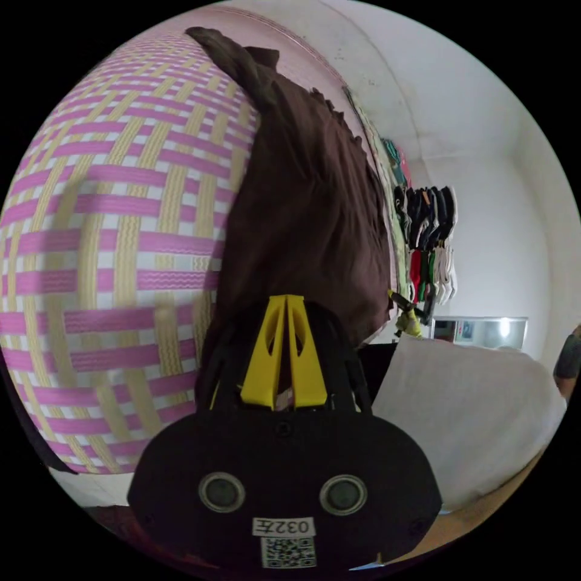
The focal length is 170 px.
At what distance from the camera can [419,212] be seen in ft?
3.095

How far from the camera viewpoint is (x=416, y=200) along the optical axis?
92.3 cm

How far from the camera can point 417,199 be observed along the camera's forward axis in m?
0.918

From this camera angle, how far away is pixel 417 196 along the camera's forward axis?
0.917 metres

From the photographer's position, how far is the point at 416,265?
99.9 cm

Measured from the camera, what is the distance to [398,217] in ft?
3.365

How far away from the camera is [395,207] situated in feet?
3.320
